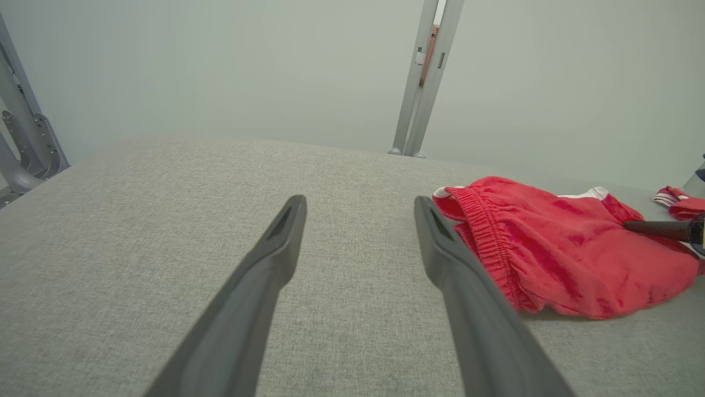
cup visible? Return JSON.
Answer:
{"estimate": false}
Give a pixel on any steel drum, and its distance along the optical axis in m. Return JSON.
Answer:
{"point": null, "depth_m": null}
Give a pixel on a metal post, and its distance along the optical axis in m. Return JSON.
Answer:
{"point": [421, 77], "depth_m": 0.664}
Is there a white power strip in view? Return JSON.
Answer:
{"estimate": false}
